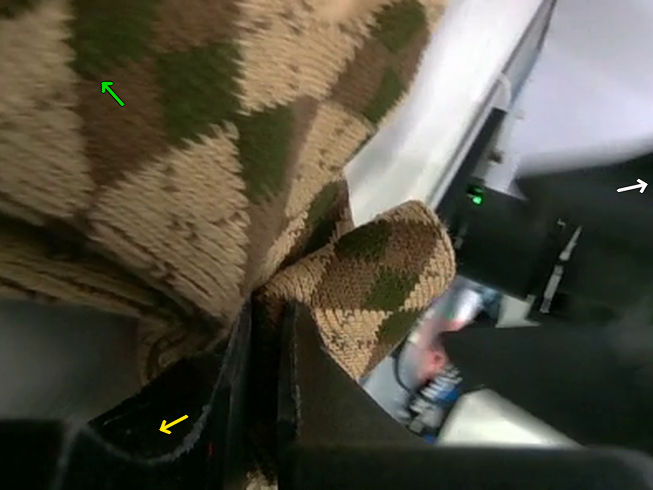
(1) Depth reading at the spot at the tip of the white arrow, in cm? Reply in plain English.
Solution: The camera is 15.0 cm from the spot at the tip of the white arrow.
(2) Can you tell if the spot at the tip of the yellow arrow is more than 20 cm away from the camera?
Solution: no
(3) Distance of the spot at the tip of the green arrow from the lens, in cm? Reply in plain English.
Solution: Its depth is about 7.2 cm.
